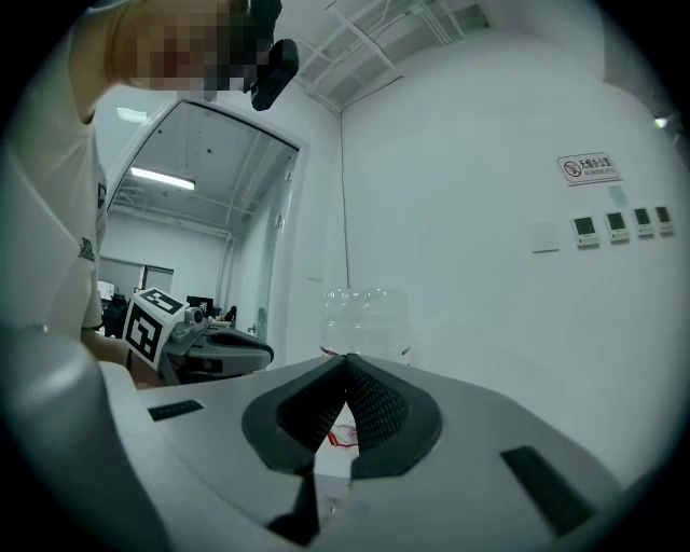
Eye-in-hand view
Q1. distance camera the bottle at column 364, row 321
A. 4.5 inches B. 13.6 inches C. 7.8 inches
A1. B

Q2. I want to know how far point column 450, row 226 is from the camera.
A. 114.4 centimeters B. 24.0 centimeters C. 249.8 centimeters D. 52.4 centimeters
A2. D

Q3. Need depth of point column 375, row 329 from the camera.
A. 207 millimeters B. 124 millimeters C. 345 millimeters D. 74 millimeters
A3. C

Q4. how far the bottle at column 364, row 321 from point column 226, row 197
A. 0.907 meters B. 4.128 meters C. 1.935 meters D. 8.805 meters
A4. B

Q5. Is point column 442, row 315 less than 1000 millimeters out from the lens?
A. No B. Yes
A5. B

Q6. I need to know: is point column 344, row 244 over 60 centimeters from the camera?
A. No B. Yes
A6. B

